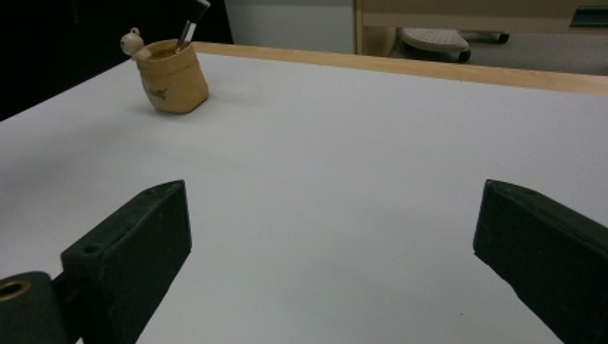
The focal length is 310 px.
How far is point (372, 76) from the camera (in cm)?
43.2
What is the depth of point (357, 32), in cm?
147.9
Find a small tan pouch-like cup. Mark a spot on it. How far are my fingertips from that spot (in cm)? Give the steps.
Where the fingertips would meet: pixel (327, 190), depth ~ 11.2 cm
Small tan pouch-like cup: pixel (174, 82), depth ~ 39.1 cm
Forward = object depth - fingertip depth = 39.1 - 11.2 = 27.9 cm
Right of the fingertips ~ -17.1 cm
Down from the fingertips ~ -12.0 cm
Distance = sqrt(forward**2 + right**2 + down**2) = sqrt(27.9**2 + (-17.1)**2 + (-12.0)**2) = 34.9 cm
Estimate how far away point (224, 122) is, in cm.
39.0
